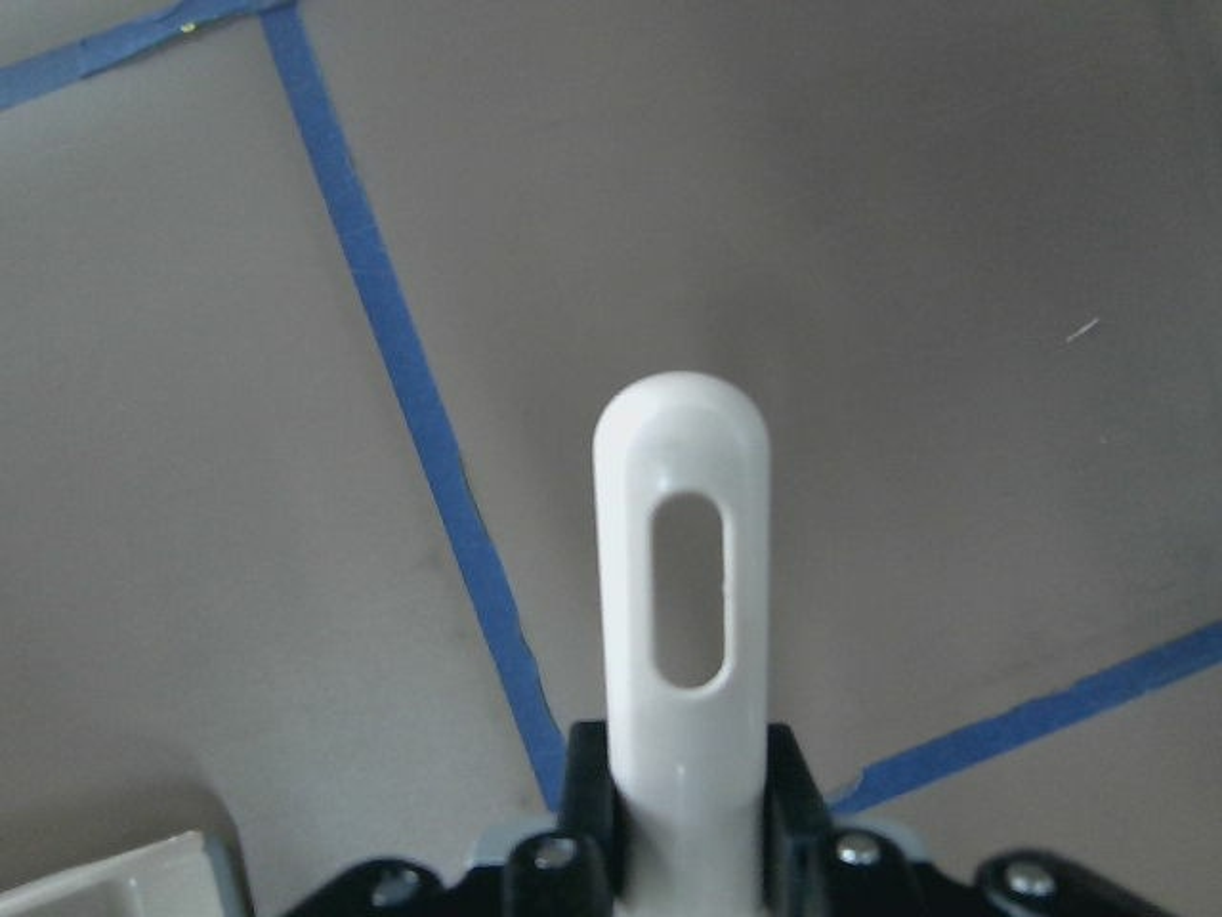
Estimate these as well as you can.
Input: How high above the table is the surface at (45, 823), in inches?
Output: 0.0 in
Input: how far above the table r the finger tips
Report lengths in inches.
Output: 2.4 in
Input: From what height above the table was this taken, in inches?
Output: 8.7 in
